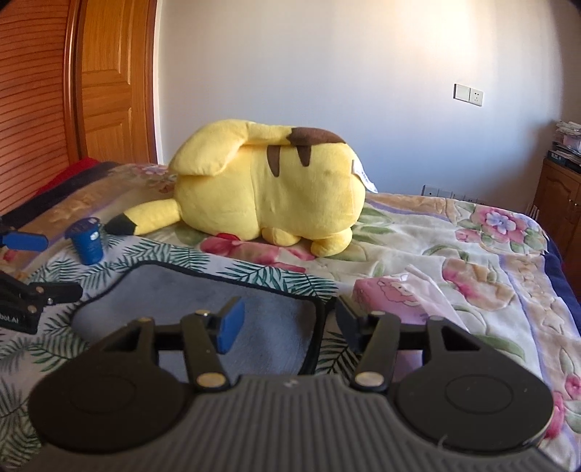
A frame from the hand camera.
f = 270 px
[INFO] 3D distance between the wooden door at column 109, row 80 and point column 192, row 320: 173 centimetres
[INFO] 3D distance between point column 106, row 132 and the pink tissue pack at column 392, row 294: 166 centimetres
[INFO] 3D distance between point column 483, row 56 and point column 411, row 290: 147 centimetres
[INFO] 3D distance between point column 148, row 53 and point column 434, row 110: 179 centimetres
[INFO] point column 192, row 320 depth value: 9 centimetres
[INFO] closest to lens, the pink tissue pack at column 392, row 294 or the wooden door at column 109, row 80: the pink tissue pack
